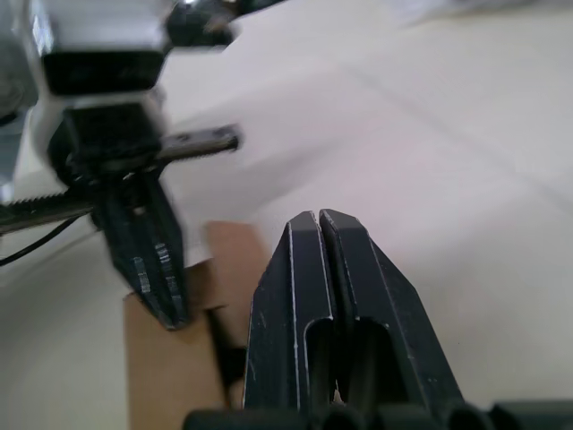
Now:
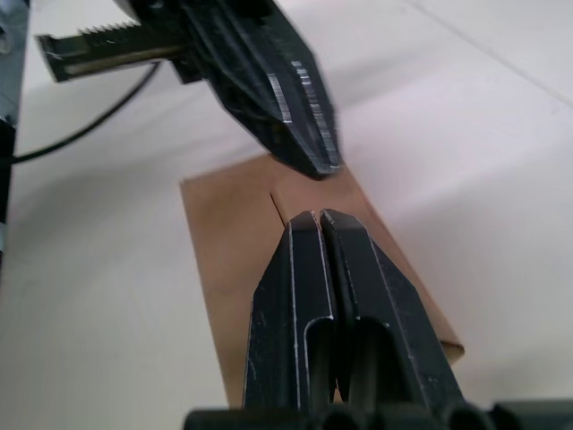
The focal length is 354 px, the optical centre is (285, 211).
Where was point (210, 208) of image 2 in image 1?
[143, 326]
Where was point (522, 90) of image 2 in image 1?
[471, 162]
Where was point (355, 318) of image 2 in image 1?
on the gripper
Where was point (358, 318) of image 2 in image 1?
on the gripper
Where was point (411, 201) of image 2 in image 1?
hidden
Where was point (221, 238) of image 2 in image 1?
[148, 358]
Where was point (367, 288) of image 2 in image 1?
on the gripper
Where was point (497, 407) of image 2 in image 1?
on the gripper
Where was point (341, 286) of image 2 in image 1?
on the gripper
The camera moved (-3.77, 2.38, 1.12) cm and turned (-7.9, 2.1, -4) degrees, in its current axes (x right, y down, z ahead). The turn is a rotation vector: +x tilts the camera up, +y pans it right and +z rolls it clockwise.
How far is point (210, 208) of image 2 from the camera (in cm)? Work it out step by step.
In image 1: (143, 326)
Lens distortion: small
Corrected for the turn = (143, 326) rotated by (7.9, -2.1, 4) degrees = (127, 265)
Parallax in x = 127 − 210 = -83 px
Pixels from centre = 127 − 285 = -158 px
Depth = (focal length × move right − pixels from centre × move ahead) / parallax = (354 × (-3.77) − (-158) × 1.12) / (-83) = (-1334.58 − (-176.96)) / (-83) = -1157.62 / (-83) = 13.9 cm
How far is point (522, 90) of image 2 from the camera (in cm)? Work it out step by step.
In image 1: (471, 162)
Lens distortion: small
Corrected for the turn = (471, 162) rotated by (7.9, -2.1, 4) degrees = (464, 125)
Parallax in x = 464 − 522 = -58 px
Pixels from centre = 464 − 285 = 179 px
Depth = (focal length × move right − pixels from centre × move ahead) / parallax = (354 × (-3.77) − 179 × 1.12) / (-58) = (-1334.58 − 200.48) / (-58) = -1535.06 / (-58) = 26.5 cm
